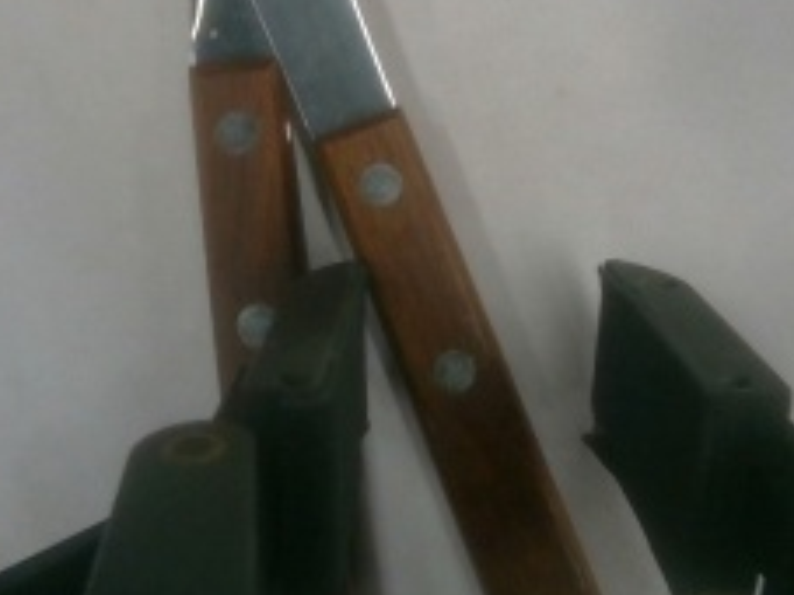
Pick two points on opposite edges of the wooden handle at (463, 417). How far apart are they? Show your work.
Actual size ~ 1.4 cm
Edges: (426, 433), (517, 396)
Apparent size = sqrt((517 - 426)**2 + (433 - 396)**2) = 98 px
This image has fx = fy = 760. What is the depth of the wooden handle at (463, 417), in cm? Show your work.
Distance from the camera = focal length * actual size / apparent size = 760 * 1.4 / 98 = 10.9 cm
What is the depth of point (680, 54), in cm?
11.5
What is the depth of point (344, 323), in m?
0.08
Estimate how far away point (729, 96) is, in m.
0.12
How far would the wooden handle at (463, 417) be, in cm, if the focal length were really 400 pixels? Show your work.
Distance from the camera = focal length * actual size / apparent size = 400 * 1.4 / 98 = 5.7 cm
